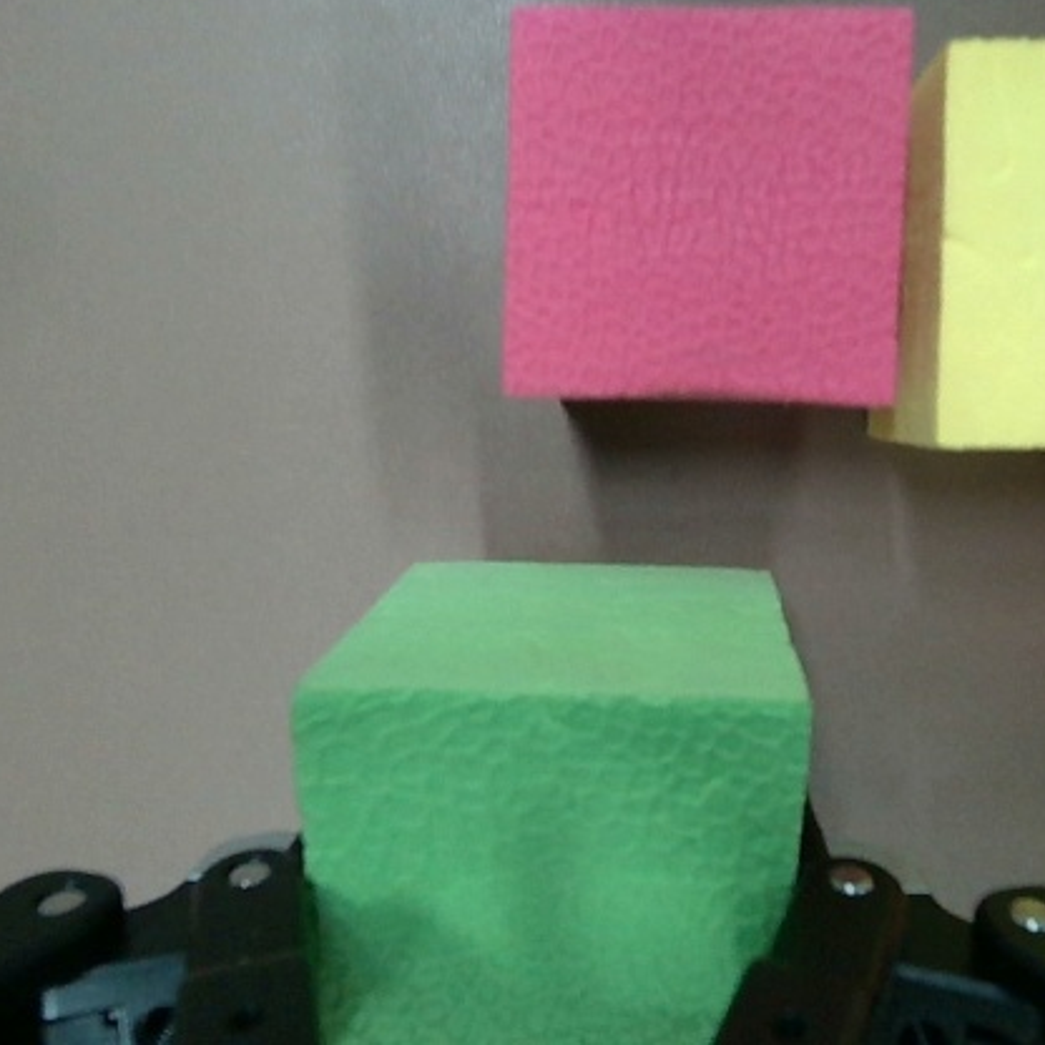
Suppose the picture is shown in a mirror. Does the magenta block located at (707,154) then appear on the right? Return JSON.

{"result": "no"}

Cropping in from just one edge, from which edge, bottom or top, would the magenta block located at (707,154) survive longer than the green block located at (556,754)? Return JSON.

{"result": "bottom"}

